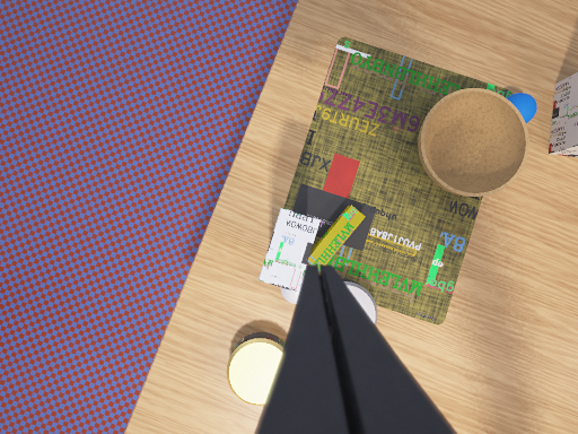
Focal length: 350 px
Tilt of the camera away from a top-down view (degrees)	2°
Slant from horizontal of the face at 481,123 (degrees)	48°
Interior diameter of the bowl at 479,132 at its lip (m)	0.13 m
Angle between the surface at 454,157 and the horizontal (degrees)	0°
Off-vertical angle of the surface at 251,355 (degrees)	90°
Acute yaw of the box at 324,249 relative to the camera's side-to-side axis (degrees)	50°
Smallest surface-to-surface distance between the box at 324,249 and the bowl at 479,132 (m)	0.09 m
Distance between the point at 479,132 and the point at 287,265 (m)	0.36 m
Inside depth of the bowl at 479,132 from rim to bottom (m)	0.05 m
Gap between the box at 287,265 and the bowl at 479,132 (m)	0.16 m
